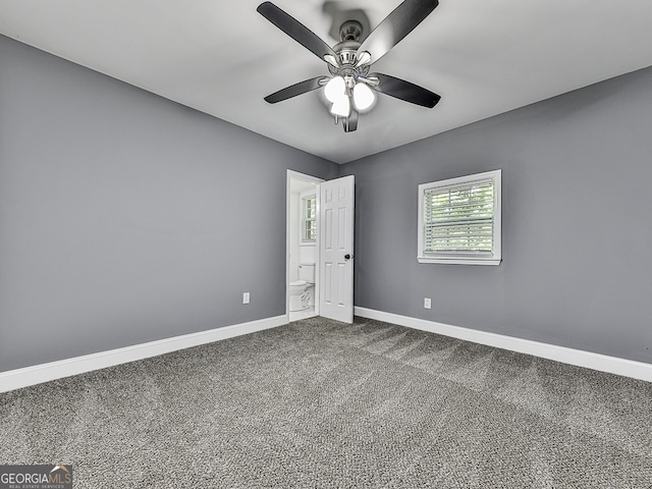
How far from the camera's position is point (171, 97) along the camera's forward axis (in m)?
2.77

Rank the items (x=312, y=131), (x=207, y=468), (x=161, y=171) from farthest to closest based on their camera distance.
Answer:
(x=312, y=131) → (x=161, y=171) → (x=207, y=468)

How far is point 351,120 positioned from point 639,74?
7.50ft

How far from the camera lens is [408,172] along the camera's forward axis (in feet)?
12.4

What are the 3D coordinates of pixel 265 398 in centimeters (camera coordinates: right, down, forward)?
(-40, 102, 191)

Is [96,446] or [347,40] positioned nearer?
[96,446]

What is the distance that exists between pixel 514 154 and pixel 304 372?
290cm

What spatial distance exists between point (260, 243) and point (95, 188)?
167cm

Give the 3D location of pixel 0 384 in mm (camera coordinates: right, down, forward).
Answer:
(-2198, 946, 1957)

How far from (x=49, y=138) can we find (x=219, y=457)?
2508mm

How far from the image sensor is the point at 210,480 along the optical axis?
1.23m

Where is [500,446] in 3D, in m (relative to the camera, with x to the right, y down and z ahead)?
(0.88, 1.02, 1.46)

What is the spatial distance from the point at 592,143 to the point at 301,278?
4.18 m

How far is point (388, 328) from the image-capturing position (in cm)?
362

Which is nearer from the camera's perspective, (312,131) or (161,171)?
(161,171)

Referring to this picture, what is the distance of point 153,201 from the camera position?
2.70 metres

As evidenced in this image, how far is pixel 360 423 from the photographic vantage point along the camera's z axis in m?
1.65

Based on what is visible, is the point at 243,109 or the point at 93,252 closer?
the point at 93,252

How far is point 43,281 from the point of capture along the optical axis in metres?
2.13

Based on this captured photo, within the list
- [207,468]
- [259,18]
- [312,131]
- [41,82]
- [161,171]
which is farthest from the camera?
[312,131]

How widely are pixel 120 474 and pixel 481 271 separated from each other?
3.26 m

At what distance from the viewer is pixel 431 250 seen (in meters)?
3.51

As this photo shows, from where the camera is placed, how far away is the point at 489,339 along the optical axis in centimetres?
304
